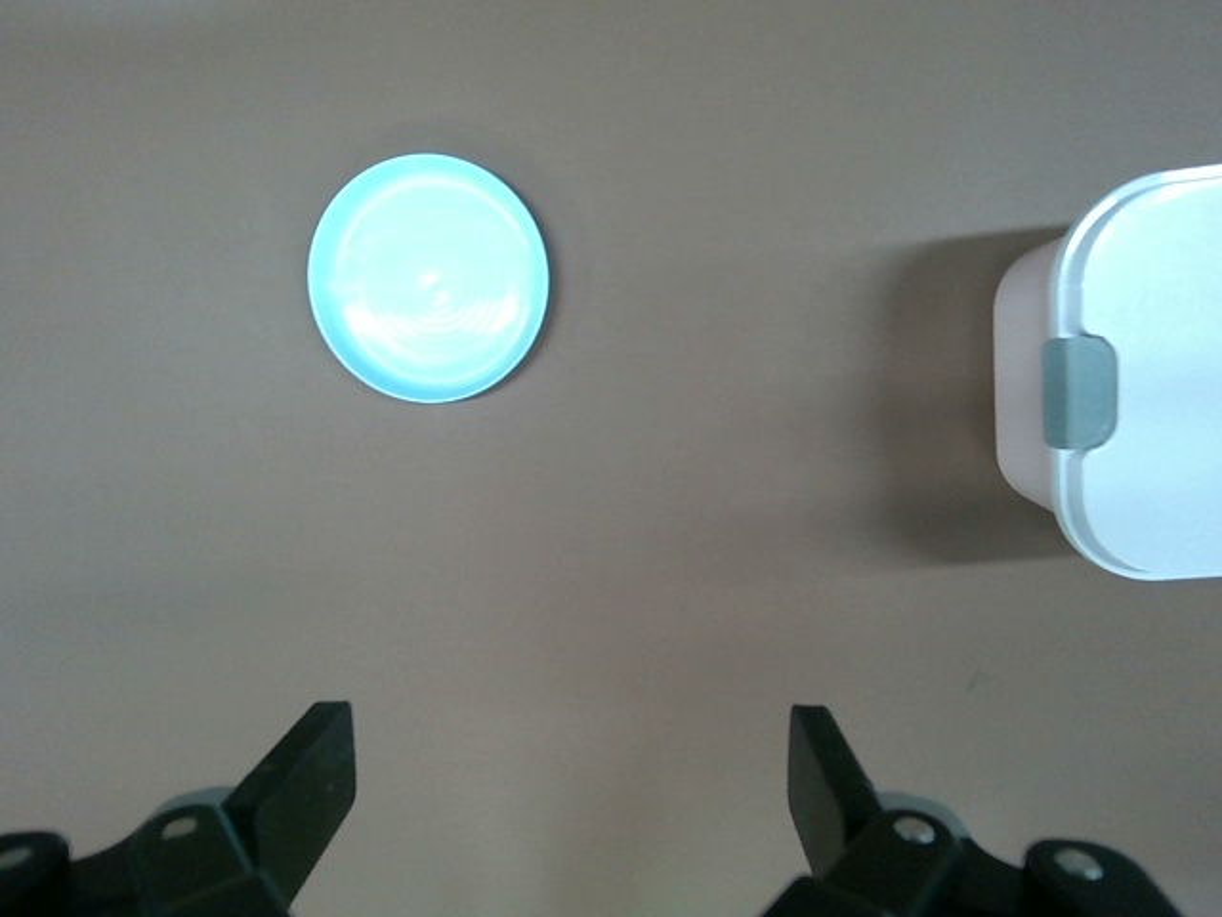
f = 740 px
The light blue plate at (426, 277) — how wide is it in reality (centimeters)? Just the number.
18.5
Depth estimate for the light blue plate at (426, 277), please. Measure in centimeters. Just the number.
57.4
